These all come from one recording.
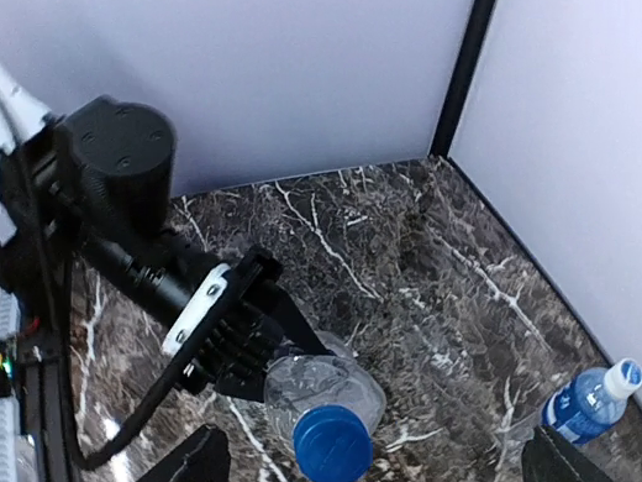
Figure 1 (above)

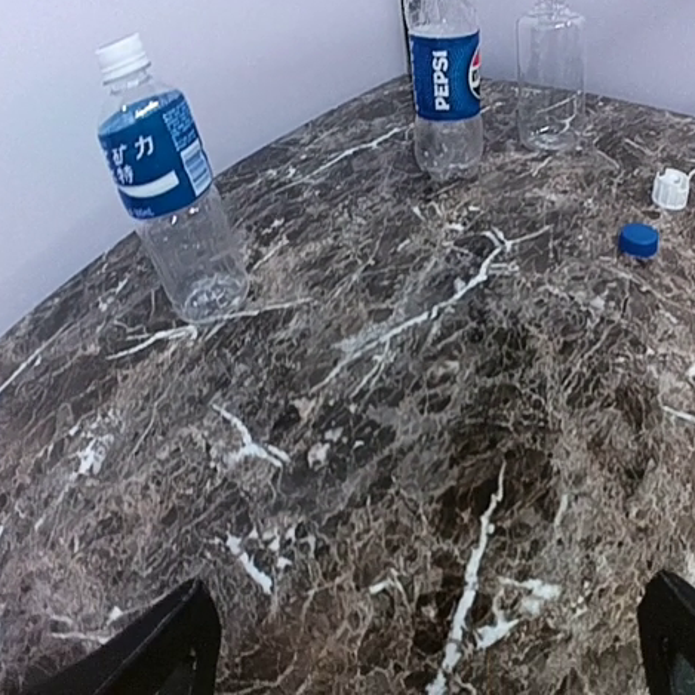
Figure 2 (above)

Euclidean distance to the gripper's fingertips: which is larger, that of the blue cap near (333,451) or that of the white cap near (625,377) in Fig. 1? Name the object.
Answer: white cap
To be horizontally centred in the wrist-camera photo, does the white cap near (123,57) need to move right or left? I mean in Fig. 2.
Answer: right
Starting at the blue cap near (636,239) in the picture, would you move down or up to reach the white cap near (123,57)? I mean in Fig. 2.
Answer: up
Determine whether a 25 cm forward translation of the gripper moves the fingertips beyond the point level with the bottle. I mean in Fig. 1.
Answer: yep
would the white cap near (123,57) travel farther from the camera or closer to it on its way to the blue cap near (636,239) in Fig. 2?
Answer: farther
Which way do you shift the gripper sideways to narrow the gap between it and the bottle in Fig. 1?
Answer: right
